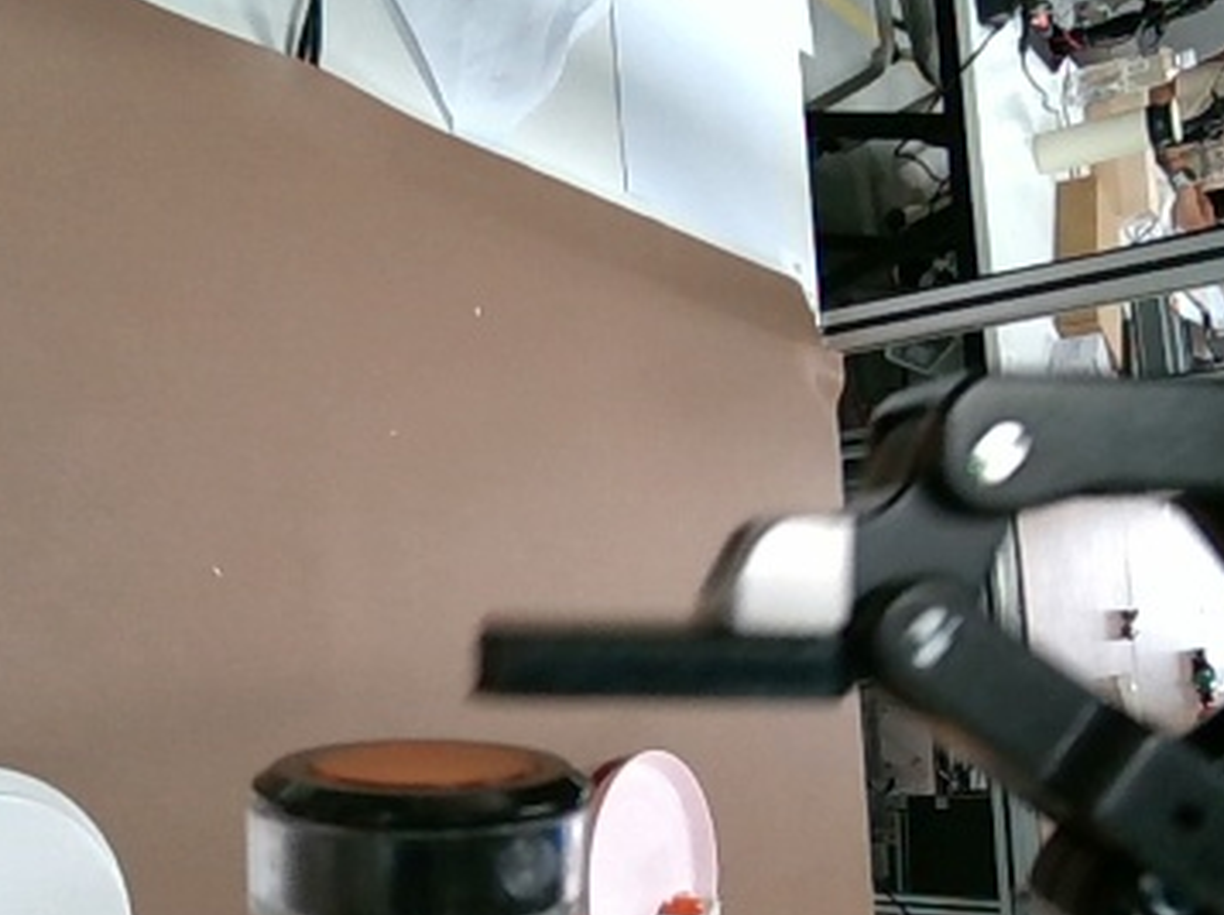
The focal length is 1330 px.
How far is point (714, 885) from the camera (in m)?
1.014
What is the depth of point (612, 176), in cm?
103.3
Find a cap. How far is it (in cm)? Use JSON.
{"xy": [413, 779], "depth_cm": 13.5}
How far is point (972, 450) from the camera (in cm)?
13.8
